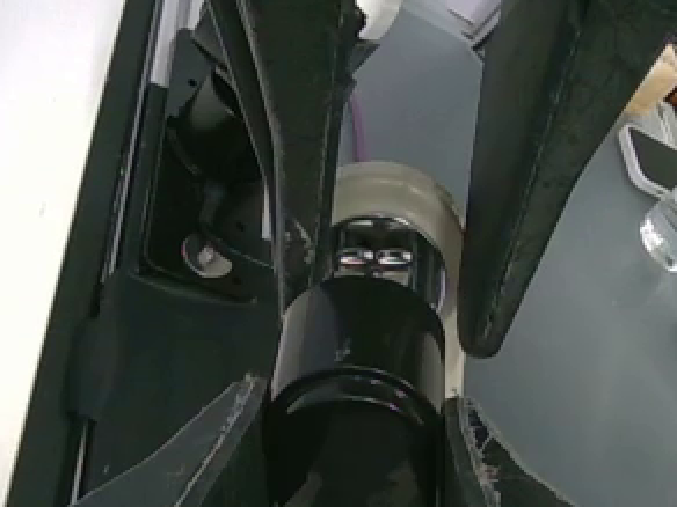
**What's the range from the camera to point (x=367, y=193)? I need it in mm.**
It's 173 mm away.

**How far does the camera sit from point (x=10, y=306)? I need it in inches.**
That's 17.6 in.

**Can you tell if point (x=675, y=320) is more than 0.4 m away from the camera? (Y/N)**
Y.

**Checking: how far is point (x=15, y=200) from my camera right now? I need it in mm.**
The depth is 481 mm.

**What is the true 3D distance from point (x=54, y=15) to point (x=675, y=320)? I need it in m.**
Around 0.541 m.

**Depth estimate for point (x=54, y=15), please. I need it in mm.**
Point (x=54, y=15) sits about 568 mm away.

